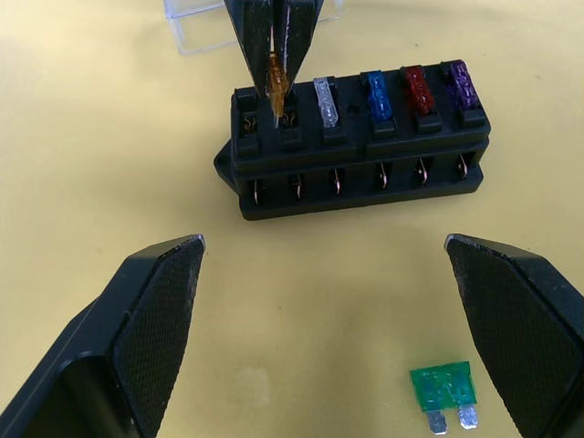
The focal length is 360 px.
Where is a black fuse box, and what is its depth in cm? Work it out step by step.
Position in the image: (301, 166)
Endpoints: (215, 157), (488, 123)
Size in the image = √((488 − 215)² + (157 − 123)²) = 275 px
Actual size ≈ 10.5 cm
Distance = focal length × actual size / size in the image = 360 × 10.5 / 275 = 13.7 cm
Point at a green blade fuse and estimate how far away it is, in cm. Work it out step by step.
Position in the image: (443, 387)
Endpoints: (419, 403), (475, 393)
Size in the image = √((475 − 419)² + (403 − 393)²) = 57 px
Actual size ≈ 1.7 cm
Distance = focal length × actual size / size in the image = 360 × 1.7 / 57 = 10.7 cm
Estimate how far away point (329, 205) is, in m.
0.138
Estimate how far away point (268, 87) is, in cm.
11.8
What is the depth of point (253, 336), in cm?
12.6
